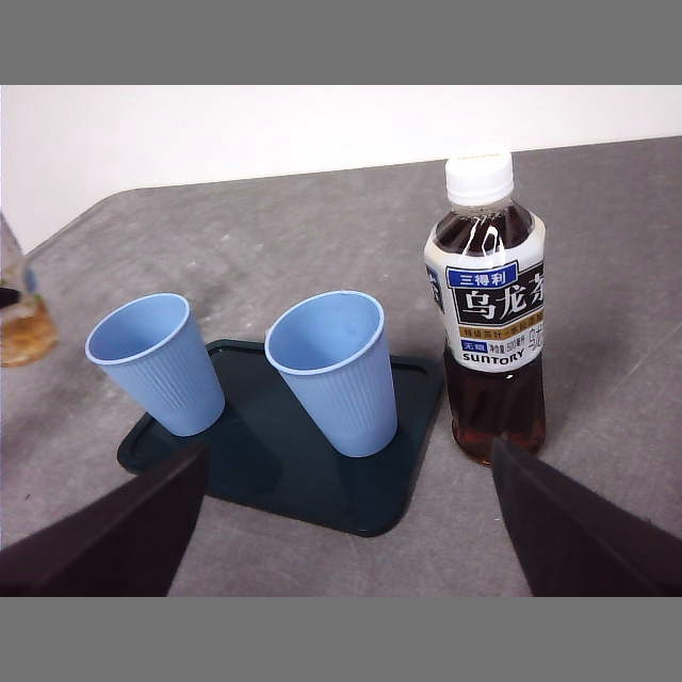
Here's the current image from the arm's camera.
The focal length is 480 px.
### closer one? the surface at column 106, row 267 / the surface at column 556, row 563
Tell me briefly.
The surface at column 556, row 563 is the nearer one.

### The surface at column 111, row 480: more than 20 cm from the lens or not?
yes

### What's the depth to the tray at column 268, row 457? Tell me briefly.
About 38.6 cm.

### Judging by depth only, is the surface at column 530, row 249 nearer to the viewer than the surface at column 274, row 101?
yes

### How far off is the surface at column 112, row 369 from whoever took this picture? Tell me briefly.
Somewhere near 35.8 cm.

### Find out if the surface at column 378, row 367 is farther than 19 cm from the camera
yes

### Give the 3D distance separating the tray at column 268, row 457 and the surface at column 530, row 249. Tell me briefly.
It comes to 25.9 cm.

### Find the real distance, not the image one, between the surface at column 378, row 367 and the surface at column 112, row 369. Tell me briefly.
Straight line: 20.0 cm.

